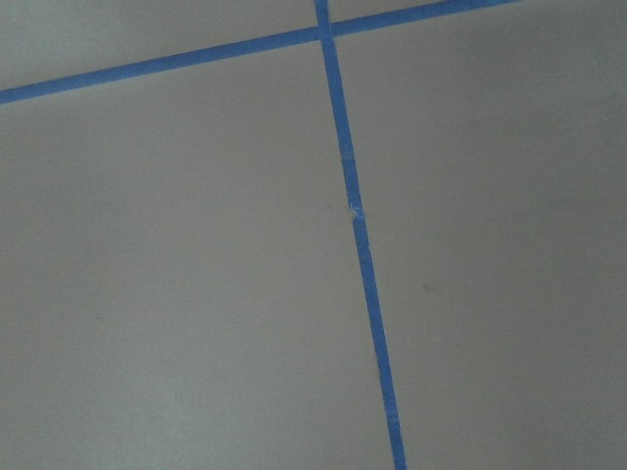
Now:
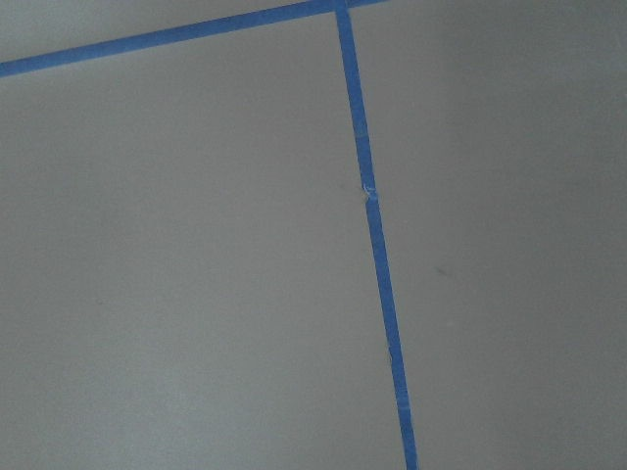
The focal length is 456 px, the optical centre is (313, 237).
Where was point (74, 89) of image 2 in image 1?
[74, 115]
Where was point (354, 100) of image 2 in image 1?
[340, 123]
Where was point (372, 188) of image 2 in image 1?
[359, 207]
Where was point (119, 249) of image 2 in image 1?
[116, 266]
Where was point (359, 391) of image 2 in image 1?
[347, 403]
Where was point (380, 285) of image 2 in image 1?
[367, 301]
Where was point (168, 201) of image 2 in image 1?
[162, 220]
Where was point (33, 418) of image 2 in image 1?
[35, 428]
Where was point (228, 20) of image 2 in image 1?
[219, 48]
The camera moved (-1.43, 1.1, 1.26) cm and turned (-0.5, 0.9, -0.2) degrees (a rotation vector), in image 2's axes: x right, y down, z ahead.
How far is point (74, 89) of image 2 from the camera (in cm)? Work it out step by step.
Same point in image 1: (74, 115)
Lens distortion: small
Corrected for the turn = (74, 115) rotated by (0.5, -0.9, 0.2) degrees = (65, 109)
Parallax in y = 109 − 89 = 20 px
Pixels from centre = 109 − 237 = -128 px
Depth = (focal length × move down − pixels from centre × move ahead) ÷ parallax = (456 × 1.1 − (-128) × 1.26) ÷ 20 = (501.6 − (-161.28)) ÷ 20 = 662.88 ÷ 20 = 33.1 cm
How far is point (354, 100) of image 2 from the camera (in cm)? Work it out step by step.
Same point in image 1: (340, 123)
Lens distortion: small
Corrected for the turn = (340, 123) rotated by (0.5, -0.9, 0.2) degrees = (333, 119)
Parallax in x = 333 − 354 = -21 px
Pixels from centre = 333 − 313 = 20 px
Depth = (focal length × move right − pixels from centre × move ahead) ÷ parallax = (456 × (-1.43) − 20 × 1.26) ÷ (-21) = (-652.08 − 25.2) ÷ (-21) = -677.28 ÷ (-21) = 32.3 cm
